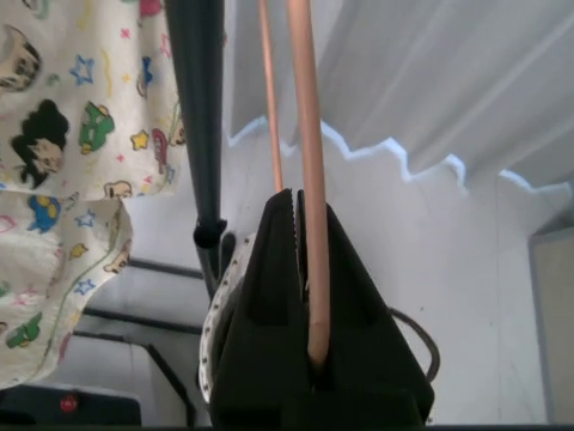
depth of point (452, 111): 103.1 centimetres
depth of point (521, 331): 115.6 centimetres
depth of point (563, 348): 108.8 centimetres
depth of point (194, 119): 21.9 centimetres
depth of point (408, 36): 82.3 centimetres
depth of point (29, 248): 29.8 centimetres
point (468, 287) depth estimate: 117.3 centimetres
